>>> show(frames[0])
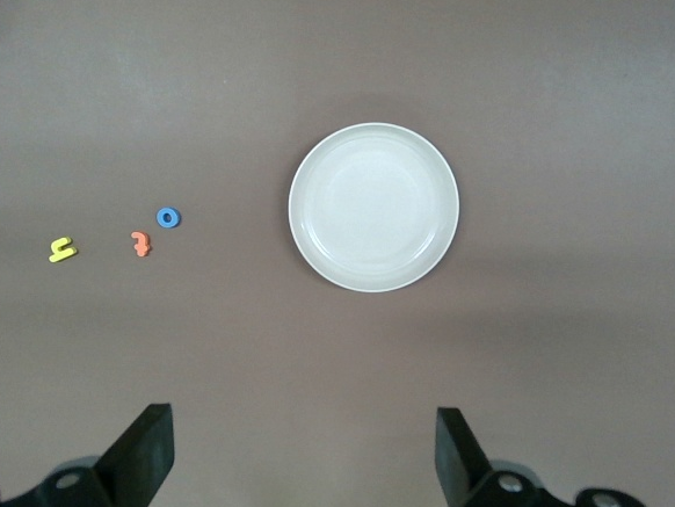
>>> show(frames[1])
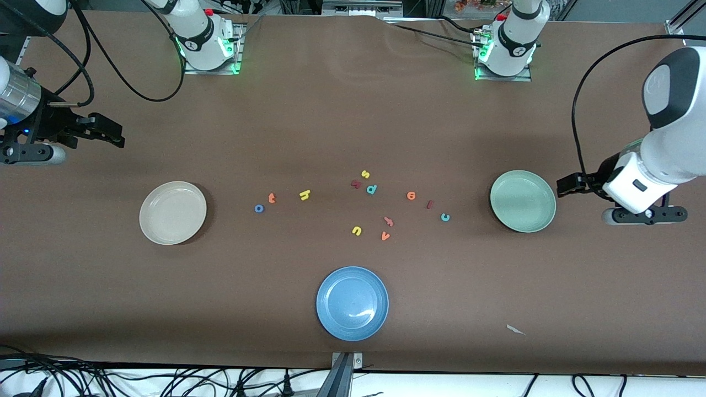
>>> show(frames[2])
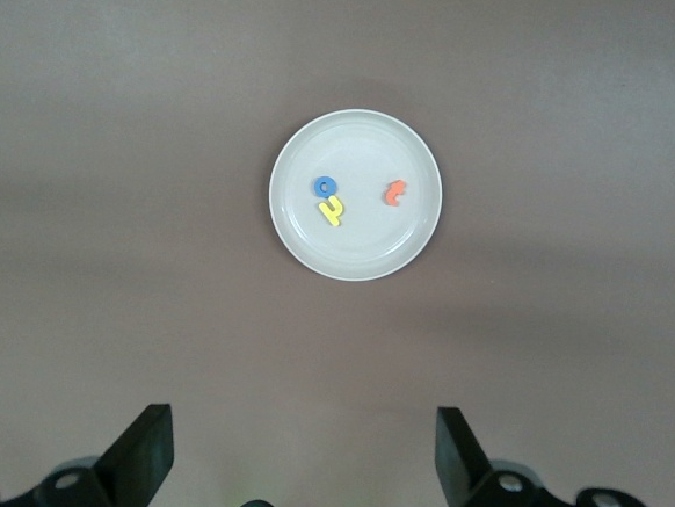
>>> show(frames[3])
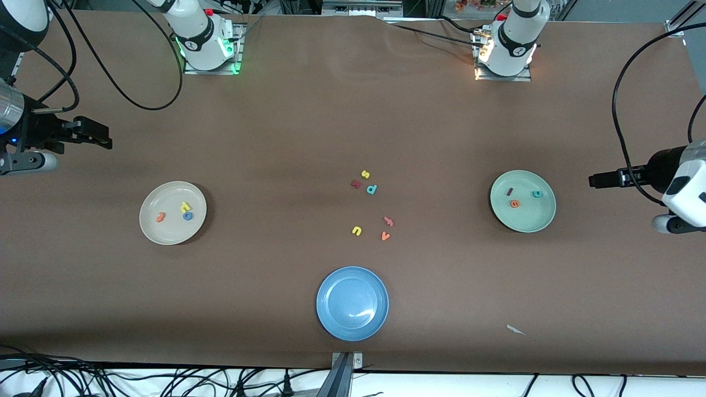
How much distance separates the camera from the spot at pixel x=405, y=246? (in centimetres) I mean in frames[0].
55.4 cm
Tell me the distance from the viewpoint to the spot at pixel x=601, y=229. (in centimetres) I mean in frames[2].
54.7 cm
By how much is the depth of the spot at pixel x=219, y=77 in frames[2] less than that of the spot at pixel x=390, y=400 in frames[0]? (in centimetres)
9.6 cm
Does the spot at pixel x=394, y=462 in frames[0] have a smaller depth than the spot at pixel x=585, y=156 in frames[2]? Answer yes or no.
no
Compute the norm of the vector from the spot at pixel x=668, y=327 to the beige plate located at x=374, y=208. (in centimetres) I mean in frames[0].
41.6 cm
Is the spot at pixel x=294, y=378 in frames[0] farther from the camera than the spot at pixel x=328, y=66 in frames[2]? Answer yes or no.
yes
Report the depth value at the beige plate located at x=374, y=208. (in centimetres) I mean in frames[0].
54.6 cm
